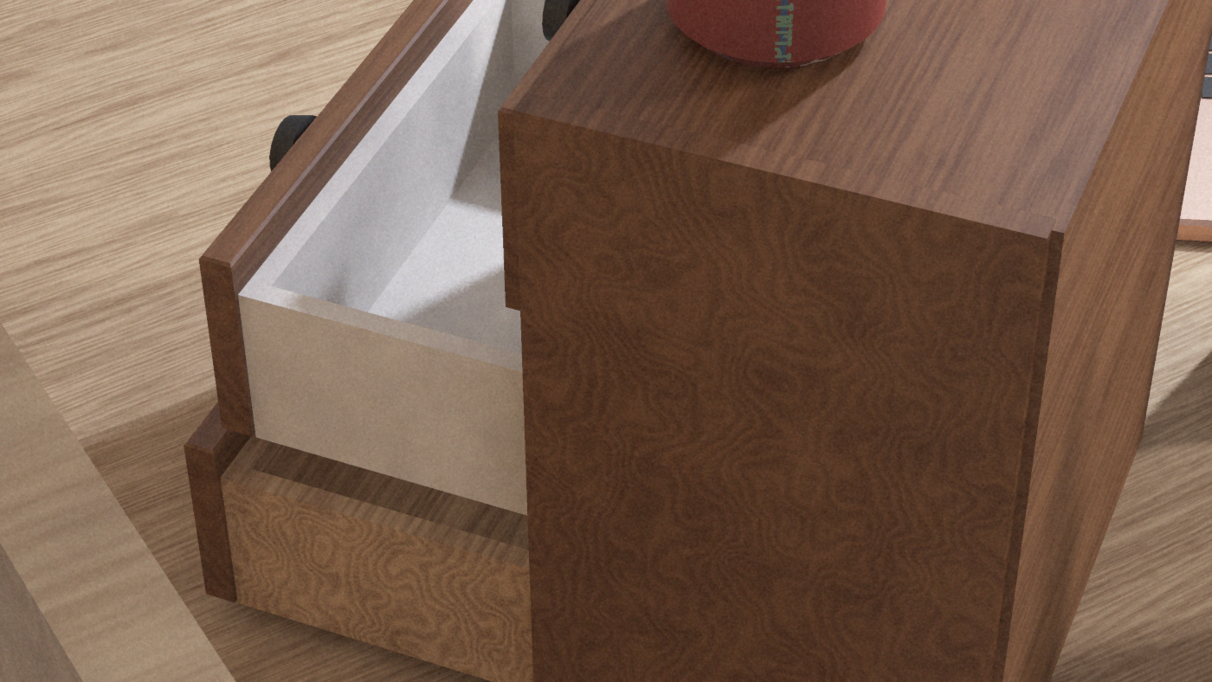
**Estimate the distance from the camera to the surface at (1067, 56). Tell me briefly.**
Roughly 77.4cm from the viewpoint.

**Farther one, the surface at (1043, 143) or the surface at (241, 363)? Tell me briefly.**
The surface at (241, 363), by depth.

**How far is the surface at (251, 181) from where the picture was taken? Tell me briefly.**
About 118.5cm from the camera.

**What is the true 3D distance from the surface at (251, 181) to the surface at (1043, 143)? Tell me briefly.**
Best guess: 52.4cm.

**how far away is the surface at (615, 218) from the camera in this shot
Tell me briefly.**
I'd say 76.5cm.

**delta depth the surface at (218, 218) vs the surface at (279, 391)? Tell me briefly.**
Just about 27.0cm.

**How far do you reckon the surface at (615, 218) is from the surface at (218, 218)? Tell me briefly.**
Somewhere around 43.6cm.

